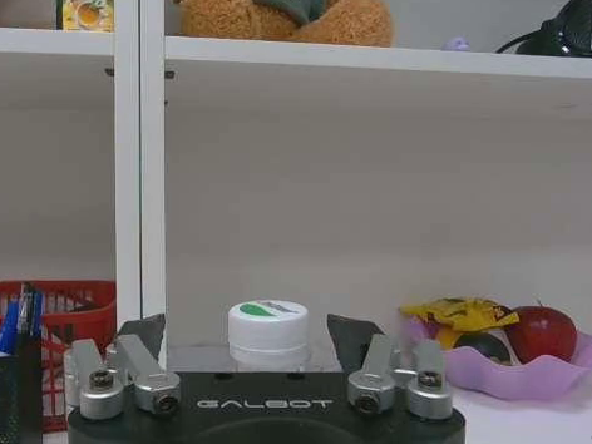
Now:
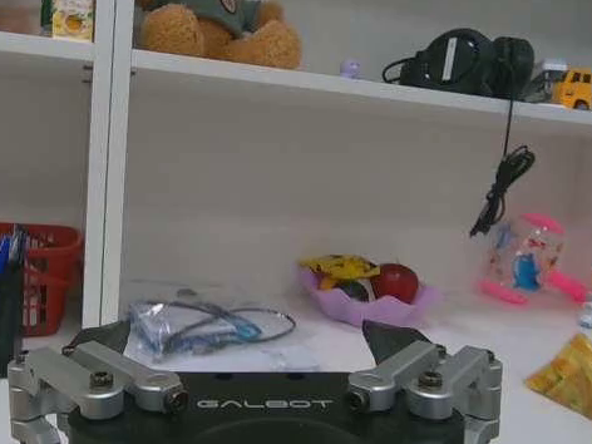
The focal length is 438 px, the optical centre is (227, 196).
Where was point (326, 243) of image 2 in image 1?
[434, 282]
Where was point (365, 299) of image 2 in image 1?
[506, 358]
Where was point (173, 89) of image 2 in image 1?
[225, 99]
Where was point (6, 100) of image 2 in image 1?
[29, 132]
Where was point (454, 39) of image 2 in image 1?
out of view
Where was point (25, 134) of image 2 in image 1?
[52, 170]
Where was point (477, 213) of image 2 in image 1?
out of view
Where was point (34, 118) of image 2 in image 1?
[62, 150]
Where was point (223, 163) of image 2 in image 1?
[294, 189]
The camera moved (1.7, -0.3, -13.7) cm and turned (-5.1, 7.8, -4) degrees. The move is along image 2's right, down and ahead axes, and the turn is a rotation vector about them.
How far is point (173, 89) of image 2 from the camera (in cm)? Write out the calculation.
Match in image 1: (225, 99)
Lens distortion: small
Without the rotation = (225, 99) rotated by (5.1, -7.8, 4) degrees = (173, 54)
Shift in y = 54 − 89 = -35 px
Pixels from centre = 54 − 196 = -142 px
Depth = (focal length × move down − pixels from centre × move ahead) / shift = (438 × (-0.3) − (-142) × (-13.7)) / (-35) = (-131.4 − 1945.4) / (-35) = -2076.8 / (-35) = 59.3 cm
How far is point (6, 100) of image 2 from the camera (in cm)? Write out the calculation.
Match in image 1: (29, 132)
Lens distortion: small
Without the rotation = (29, 132) rotated by (5.1, -7.8, 4) degrees = (-46, 68)
Shift in x = -46 − 6 = -52 px
Pixels from centre = -46 − 227 = -273 px
Depth = (focal length × move right − pixels from centre × move ahead) / shift = (438 × 1.7 − (-273) × (-13.7)) / (-52) = (744.6 − 3740.1) / (-52) = -2995.5 / (-52) = 57.6 cm
